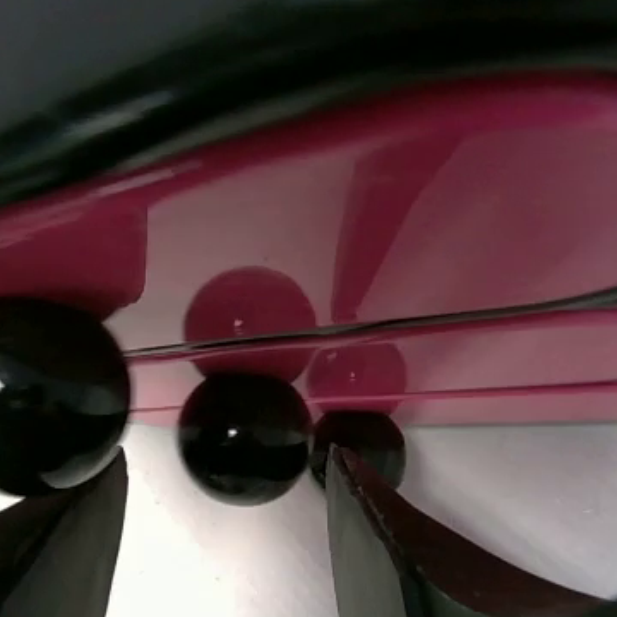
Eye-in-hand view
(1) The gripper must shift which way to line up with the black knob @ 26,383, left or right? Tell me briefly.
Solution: Left, judging by the image.
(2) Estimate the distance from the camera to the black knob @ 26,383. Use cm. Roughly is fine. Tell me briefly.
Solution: Somewhere near 9 centimetres.
